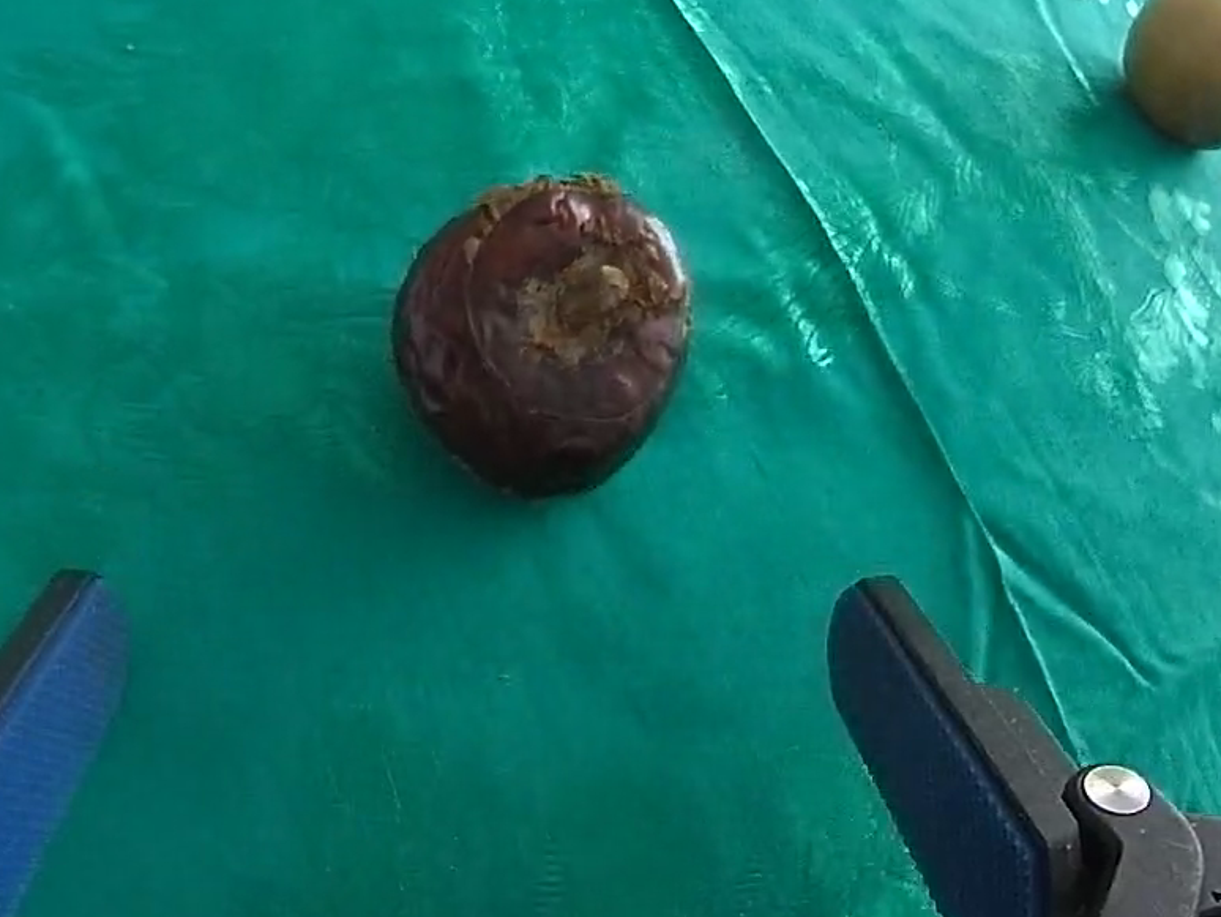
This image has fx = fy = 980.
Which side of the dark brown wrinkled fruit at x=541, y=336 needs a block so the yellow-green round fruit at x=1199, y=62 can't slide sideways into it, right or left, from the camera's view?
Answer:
Right.
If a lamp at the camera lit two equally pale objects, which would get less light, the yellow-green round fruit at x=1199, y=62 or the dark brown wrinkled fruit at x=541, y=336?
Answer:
The yellow-green round fruit.
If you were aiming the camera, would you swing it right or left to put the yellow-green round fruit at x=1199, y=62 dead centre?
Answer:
Right.
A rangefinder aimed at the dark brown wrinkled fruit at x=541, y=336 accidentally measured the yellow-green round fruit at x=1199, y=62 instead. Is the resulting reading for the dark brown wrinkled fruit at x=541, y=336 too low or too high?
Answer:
Too high.
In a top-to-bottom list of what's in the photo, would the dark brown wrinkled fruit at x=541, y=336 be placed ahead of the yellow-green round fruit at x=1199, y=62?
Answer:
No.
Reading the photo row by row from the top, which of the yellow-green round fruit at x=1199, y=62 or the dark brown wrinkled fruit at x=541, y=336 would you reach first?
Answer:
The yellow-green round fruit.
